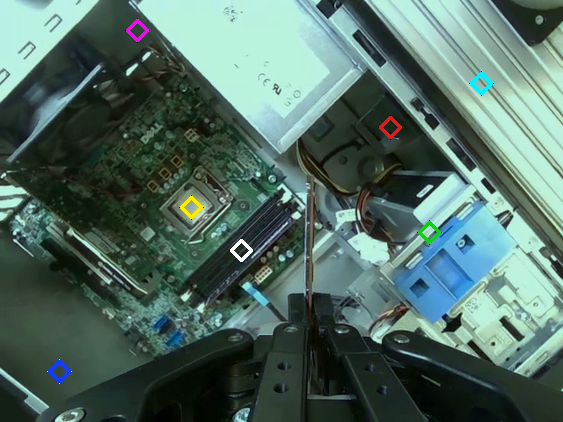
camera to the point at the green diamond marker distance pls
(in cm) 23.7 cm
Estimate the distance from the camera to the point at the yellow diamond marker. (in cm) 37.0 cm
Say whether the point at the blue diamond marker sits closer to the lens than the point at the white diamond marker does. Yes
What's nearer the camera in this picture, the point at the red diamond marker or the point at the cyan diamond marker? The point at the red diamond marker
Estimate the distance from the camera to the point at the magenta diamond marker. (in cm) 26.2 cm
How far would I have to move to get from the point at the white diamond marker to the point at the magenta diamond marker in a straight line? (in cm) 22.3 cm
